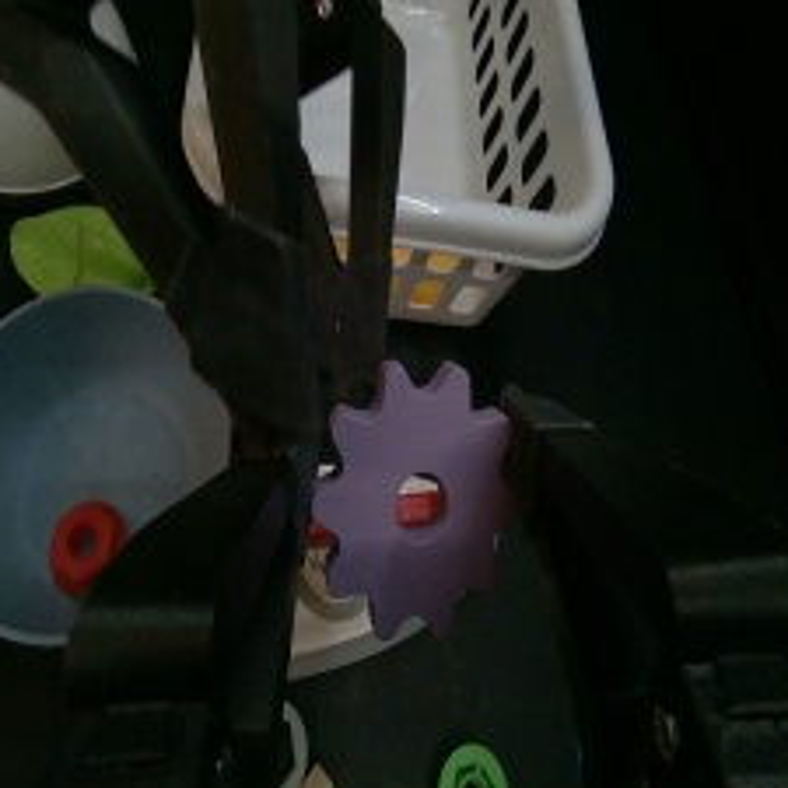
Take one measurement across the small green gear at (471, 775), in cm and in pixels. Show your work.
Physical span ≈ 3.1 cm
Endpoints: (439, 775), (506, 775)
Apparent span = 506 - 439 = 67 px
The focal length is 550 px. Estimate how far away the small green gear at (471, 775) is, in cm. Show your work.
Distance from the camera = focal length × physical span / apparent span = 550 × 3.1 / 67 = 25.4 cm
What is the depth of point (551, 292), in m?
0.38
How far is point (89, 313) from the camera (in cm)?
26.1
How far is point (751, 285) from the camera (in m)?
0.42
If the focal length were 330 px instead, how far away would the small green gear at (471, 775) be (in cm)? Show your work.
Distance from the camera = focal length × physical span / apparent span = 330 × 3.1 / 67 = 15.3 cm
